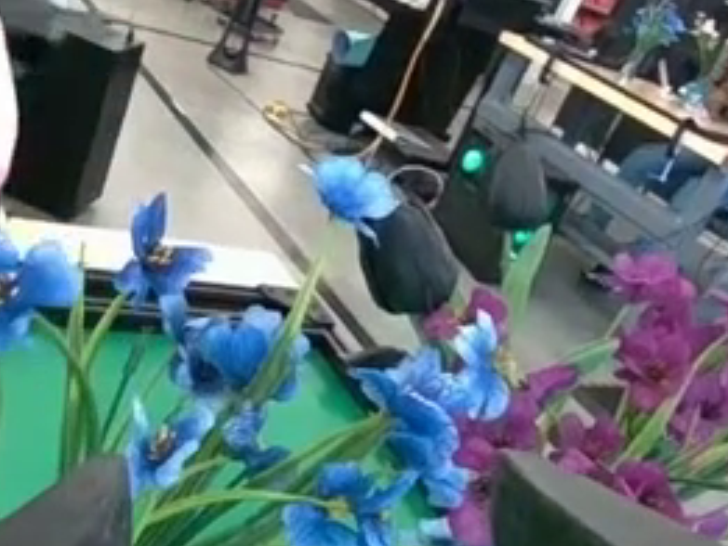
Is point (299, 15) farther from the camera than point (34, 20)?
yes

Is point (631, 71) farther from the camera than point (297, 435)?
yes

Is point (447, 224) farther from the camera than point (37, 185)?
yes

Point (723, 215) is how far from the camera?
11.7 ft

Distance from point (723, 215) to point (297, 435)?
10.4 ft

